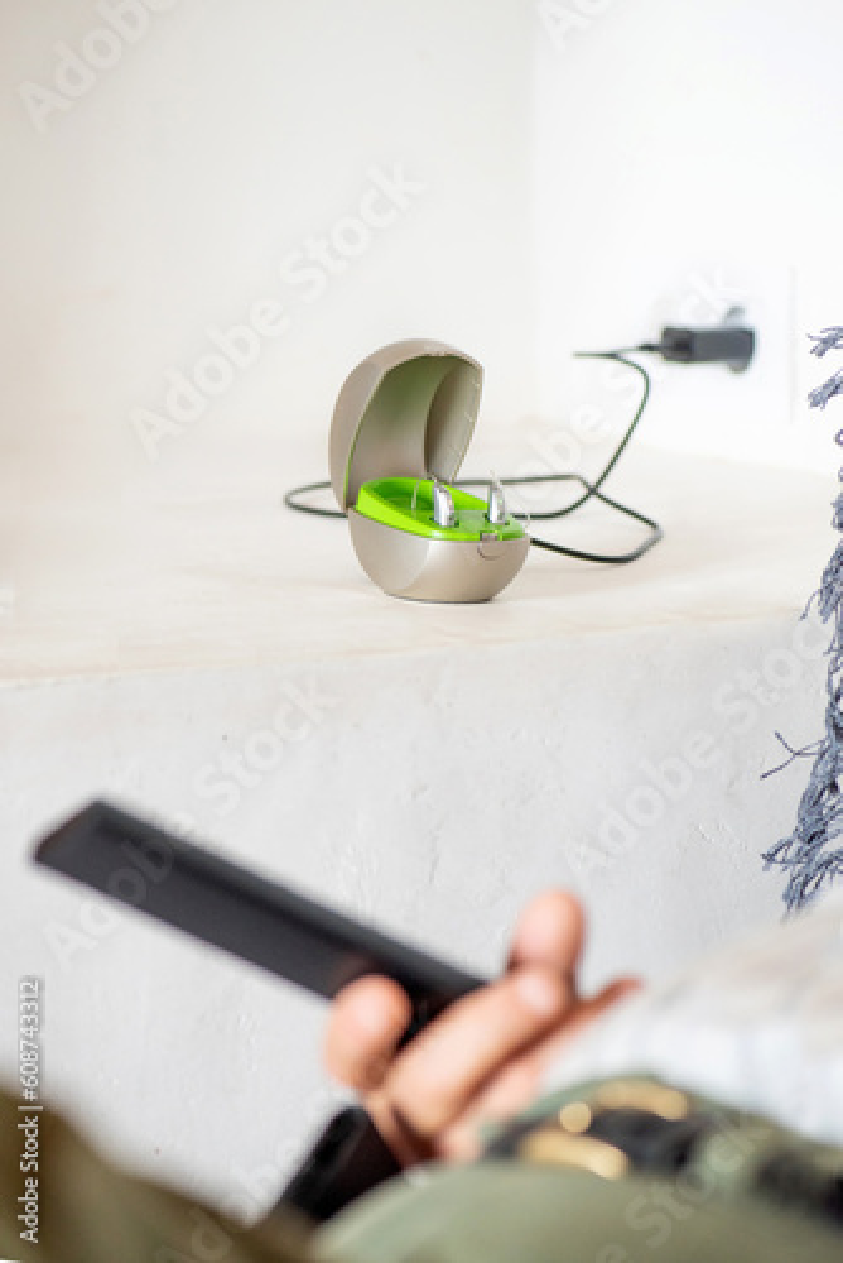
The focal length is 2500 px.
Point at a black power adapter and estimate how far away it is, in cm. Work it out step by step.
Position in the image: (707, 347)
Edges: (652, 347), (753, 347)
Apparent size = 753 - 652 = 101 px
Real size ≈ 6.0 cm
Depth = focal length * real size / apparent size = 2500 * 6.0 / 101 = 148.5 cm
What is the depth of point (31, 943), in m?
0.871
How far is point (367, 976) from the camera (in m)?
0.519
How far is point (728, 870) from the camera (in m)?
0.992
